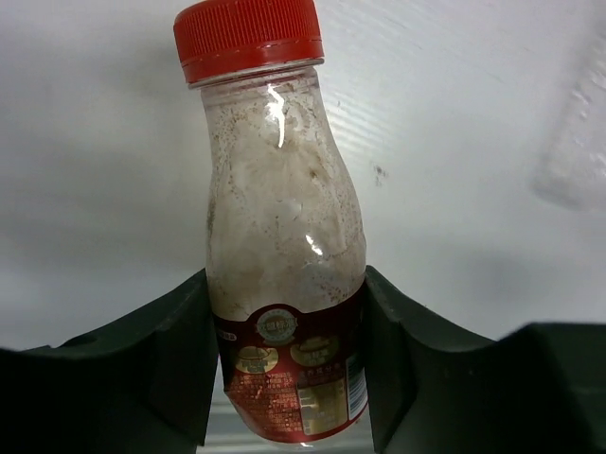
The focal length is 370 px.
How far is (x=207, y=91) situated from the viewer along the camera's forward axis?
3.88 inches

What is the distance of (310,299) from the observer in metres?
0.105

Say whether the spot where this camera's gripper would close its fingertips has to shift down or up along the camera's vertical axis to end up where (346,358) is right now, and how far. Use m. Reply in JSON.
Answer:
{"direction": "down", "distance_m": 0.023}

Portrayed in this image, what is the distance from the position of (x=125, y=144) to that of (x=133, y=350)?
0.355ft

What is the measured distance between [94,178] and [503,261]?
24.6cm

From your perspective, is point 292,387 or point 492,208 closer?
point 292,387

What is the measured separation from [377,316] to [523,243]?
197 millimetres

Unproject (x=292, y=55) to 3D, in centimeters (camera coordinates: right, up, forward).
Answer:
(-0.3, 4.5, 9.3)

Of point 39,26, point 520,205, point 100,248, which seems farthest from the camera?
point 520,205

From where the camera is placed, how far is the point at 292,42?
9.2cm

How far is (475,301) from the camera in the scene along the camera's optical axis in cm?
25.2

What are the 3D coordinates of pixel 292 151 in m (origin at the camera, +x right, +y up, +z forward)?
(-0.004, 0.021, 0.099)

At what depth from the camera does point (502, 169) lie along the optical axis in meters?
0.226

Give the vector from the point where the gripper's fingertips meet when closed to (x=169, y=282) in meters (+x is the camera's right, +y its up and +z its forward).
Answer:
(-0.058, -0.007, 0.024)

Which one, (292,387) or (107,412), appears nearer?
(107,412)

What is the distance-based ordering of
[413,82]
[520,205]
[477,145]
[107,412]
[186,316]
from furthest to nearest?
1. [520,205]
2. [477,145]
3. [413,82]
4. [186,316]
5. [107,412]

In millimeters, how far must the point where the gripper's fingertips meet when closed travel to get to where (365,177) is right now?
73

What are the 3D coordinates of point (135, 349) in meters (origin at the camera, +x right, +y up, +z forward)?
(-0.033, -0.023, 0.071)

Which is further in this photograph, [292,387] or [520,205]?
[520,205]

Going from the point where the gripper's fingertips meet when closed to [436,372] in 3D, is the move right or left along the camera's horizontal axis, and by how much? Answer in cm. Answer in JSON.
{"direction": "right", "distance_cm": 2.6}

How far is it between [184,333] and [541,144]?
239 millimetres

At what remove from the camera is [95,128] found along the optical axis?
14.6 centimetres

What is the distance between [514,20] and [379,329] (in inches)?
7.70

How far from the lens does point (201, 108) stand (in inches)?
6.19

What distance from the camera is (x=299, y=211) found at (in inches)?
3.92

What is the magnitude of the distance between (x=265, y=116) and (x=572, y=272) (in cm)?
29.0

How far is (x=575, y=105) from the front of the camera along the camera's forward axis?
23.1cm
